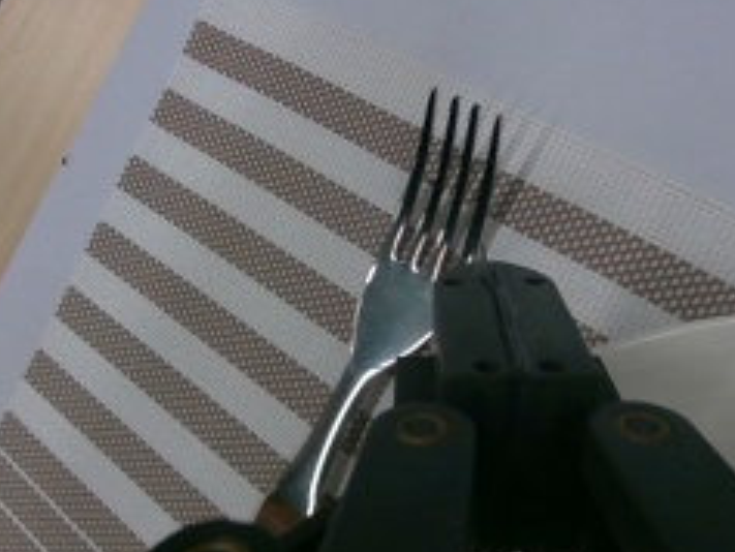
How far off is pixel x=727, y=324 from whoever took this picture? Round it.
11 cm.
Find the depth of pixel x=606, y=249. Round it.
15 cm.
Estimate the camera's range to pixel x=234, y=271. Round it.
19 cm.
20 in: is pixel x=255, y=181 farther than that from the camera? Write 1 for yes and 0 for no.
0
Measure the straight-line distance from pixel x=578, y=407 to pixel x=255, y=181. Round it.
14 cm.
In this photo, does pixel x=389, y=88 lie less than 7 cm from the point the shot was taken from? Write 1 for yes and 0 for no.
0
